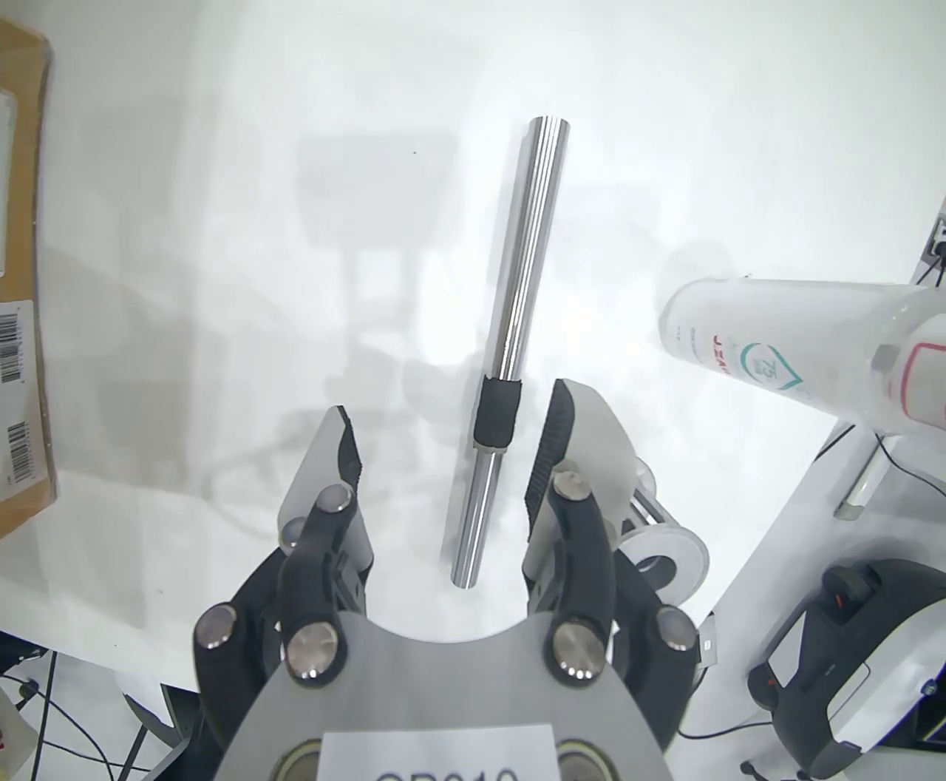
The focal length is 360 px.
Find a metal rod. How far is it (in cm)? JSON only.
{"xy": [526, 244], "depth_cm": 15.5}
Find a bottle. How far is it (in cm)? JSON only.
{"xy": [784, 348], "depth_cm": 11.0}
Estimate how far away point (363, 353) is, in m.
0.174
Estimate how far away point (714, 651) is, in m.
0.967
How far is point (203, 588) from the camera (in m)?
0.217
